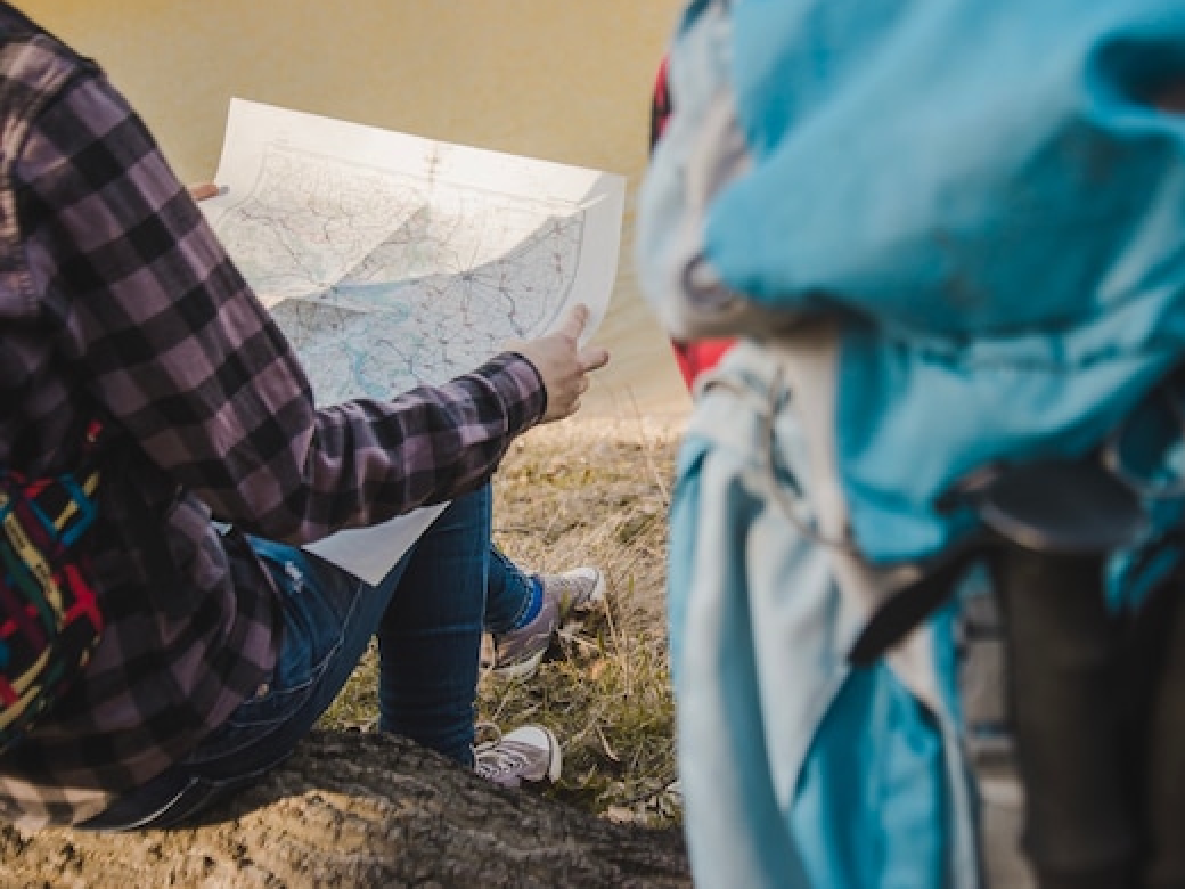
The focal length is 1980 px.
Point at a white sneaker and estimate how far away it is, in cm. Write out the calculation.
Location: (545, 623)
Edge pixels: (493, 675), (598, 568)
Apparent size = sqrt((598 - 493)^2 + (675 - 568)^2) = 150 px
Actual size ≈ 18.4 cm
Depth = focal length * actual size / apparent size = 1980 * 18.4 / 150 = 242.9 cm
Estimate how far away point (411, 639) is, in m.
1.968
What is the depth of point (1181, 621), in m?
1.153
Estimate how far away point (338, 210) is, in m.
2.017
